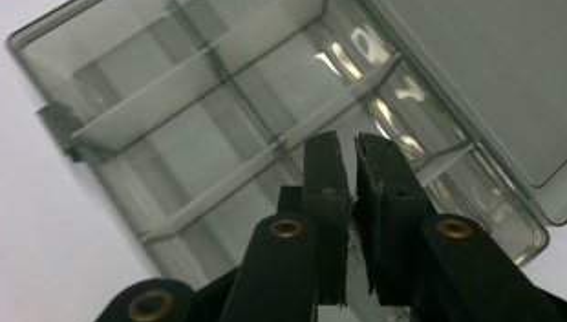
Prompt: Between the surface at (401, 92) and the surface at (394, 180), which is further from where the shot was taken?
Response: the surface at (401, 92)

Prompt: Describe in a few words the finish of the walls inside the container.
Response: smooth and see-through

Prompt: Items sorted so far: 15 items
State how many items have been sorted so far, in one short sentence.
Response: So far, 15 items have been sorted.

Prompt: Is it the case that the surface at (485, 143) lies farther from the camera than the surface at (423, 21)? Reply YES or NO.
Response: NO

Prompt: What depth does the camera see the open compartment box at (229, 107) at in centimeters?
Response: approximately 20 centimetres

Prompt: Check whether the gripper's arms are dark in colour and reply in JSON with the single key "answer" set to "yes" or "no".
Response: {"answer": "yes"}

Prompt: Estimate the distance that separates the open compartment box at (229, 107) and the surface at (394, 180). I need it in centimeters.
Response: approximately 14 centimetres

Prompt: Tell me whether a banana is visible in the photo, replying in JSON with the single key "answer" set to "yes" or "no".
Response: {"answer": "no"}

